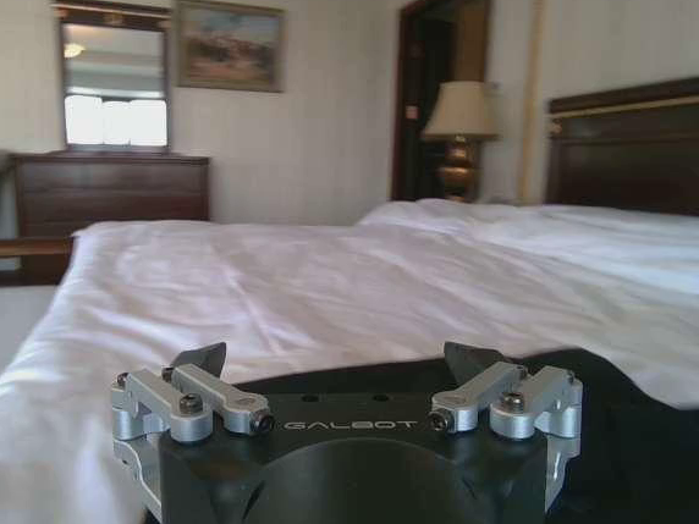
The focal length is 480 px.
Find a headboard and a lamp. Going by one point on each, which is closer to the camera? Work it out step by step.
Headboard: pixel (623, 149), depth ≈ 205.7 cm
Lamp: pixel (461, 120), depth ≈ 265.0 cm
Comparison: 205.7 < 265.0
Answer: headboard
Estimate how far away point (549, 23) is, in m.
2.448
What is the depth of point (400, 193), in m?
4.017
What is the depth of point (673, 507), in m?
0.310
